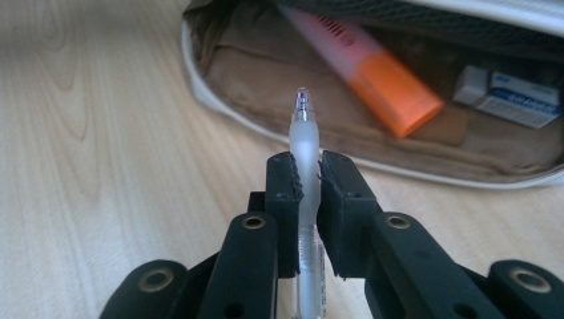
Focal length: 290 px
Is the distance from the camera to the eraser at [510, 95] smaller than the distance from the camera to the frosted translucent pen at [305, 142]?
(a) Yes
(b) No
(b)
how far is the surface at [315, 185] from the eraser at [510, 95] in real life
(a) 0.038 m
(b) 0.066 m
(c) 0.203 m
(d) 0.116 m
(d)
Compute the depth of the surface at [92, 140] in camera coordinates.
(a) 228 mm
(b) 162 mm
(b)
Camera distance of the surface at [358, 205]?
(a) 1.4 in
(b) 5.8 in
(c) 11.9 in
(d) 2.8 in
(d)
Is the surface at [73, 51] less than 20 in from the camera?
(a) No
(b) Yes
(b)
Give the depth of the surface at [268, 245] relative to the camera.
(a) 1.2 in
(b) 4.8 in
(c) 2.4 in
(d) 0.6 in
(c)
